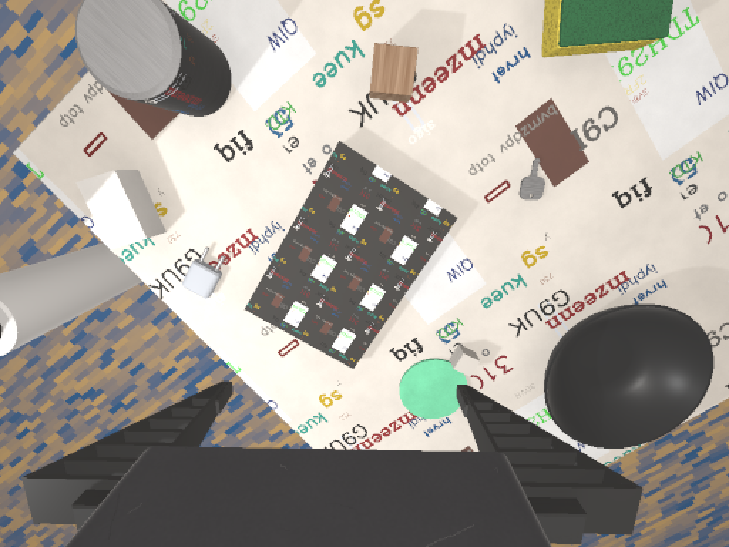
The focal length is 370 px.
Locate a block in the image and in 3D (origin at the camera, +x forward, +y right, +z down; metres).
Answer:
[393, 71], at (0.324, 0.026, -0.178)

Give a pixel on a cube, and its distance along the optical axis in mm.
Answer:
[464, 361], 424 mm

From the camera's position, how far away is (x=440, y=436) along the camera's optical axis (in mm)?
481

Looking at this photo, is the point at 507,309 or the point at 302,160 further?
the point at 507,309

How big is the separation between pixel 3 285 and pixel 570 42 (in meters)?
0.647

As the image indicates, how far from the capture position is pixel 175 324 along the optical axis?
1244 millimetres

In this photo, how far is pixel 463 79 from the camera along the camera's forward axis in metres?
0.360

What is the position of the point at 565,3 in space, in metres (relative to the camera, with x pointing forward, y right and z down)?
(0.307, 0.169, -0.227)

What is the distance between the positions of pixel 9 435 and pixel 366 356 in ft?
5.611

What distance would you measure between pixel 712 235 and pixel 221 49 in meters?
0.552

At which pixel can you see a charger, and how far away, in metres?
(202, 277), 0.404 metres

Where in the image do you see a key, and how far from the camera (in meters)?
(533, 184), 0.385 meters

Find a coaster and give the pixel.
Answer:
[430, 388]

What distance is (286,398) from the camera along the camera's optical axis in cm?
46.6

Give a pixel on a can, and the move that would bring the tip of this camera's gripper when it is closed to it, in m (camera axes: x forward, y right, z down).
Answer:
(153, 56), offset (0.099, -0.140, -0.203)

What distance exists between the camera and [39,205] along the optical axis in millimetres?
1132

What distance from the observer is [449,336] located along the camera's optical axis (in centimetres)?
44.0

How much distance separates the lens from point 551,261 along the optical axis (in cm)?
41.2

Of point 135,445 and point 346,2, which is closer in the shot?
point 135,445

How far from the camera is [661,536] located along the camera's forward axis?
59.22 inches

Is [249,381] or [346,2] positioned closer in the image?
[346,2]

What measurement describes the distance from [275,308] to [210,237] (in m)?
0.107

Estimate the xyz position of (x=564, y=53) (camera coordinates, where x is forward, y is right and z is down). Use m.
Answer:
(0.343, 0.187, -0.206)
